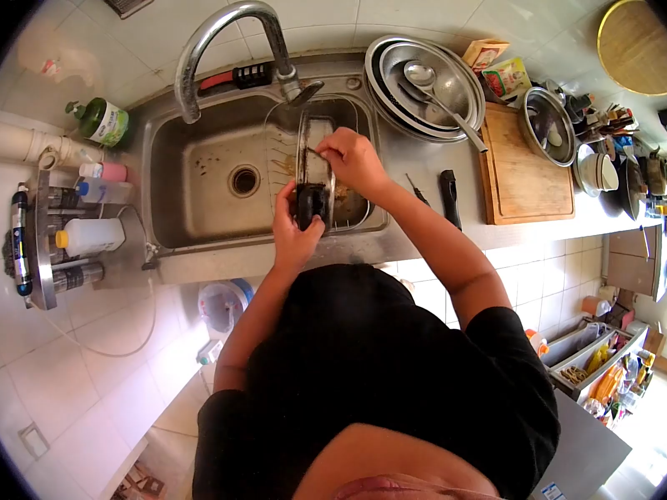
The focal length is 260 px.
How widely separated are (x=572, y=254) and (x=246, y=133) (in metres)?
2.542

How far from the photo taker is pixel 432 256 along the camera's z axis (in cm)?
34.5

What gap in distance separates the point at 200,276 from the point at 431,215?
0.549 m

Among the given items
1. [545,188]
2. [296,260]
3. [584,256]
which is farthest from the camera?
[584,256]

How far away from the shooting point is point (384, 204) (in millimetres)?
336

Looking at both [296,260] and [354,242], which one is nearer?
[296,260]

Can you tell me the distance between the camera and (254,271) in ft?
1.935

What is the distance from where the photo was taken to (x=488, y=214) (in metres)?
0.561

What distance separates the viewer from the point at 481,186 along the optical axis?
0.573 m

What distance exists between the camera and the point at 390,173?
56.7 centimetres

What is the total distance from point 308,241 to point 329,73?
1.526 ft

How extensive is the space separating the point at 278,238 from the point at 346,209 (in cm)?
29.4

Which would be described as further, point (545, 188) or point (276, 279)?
point (545, 188)

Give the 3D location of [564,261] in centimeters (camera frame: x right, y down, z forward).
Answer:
(196.1, 8.3, 149.9)

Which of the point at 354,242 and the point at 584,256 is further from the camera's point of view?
the point at 584,256

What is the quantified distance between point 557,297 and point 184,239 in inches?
99.74

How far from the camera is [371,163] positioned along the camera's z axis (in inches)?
12.80

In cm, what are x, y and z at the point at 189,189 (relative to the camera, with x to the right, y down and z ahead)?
(-49.2, -20.8, 75.6)

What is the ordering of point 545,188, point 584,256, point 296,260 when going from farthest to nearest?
point 584,256 > point 545,188 > point 296,260

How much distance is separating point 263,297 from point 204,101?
20.94 inches

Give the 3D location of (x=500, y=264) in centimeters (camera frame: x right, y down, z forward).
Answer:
(112.4, 8.8, 144.9)

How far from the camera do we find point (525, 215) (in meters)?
0.551

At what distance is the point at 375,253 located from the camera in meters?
0.592
